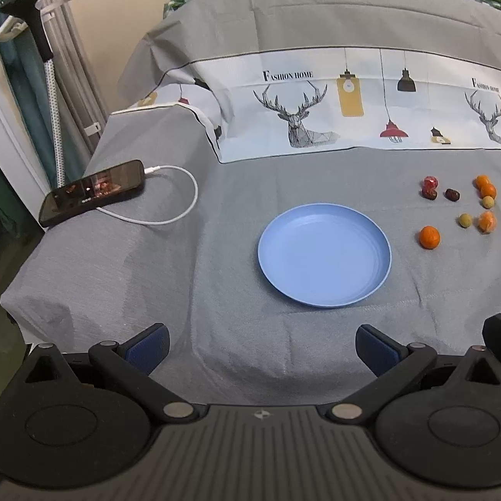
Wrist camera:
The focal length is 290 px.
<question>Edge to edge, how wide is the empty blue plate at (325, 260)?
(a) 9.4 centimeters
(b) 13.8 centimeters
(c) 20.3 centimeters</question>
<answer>(c)</answer>
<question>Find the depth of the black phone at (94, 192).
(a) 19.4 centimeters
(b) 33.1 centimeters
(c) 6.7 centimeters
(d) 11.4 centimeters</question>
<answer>(b)</answer>
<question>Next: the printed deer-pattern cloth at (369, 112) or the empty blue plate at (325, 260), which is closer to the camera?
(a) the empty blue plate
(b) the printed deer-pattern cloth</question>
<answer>(a)</answer>
